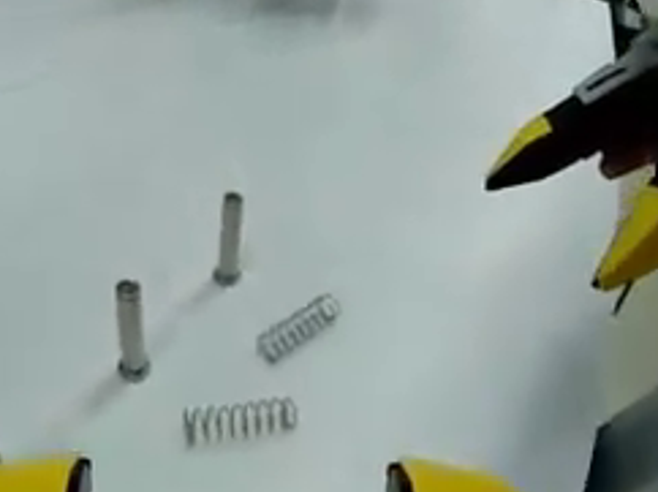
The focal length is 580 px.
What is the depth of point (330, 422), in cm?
26.3
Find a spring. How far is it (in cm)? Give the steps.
Position in the image: (254, 419)
Edge pixels: (187, 427), (298, 414)
Size in the image = √((298 − 187)² + (427 − 414)²) = 112 px
Real size ≈ 5.3 cm
Depth = focal length × real size ÷ size in the image = 580 × 5.3 ÷ 112 = 27.4 cm
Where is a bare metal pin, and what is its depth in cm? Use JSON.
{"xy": [134, 365], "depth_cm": 27.1}
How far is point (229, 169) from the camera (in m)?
0.45
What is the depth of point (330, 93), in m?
0.59
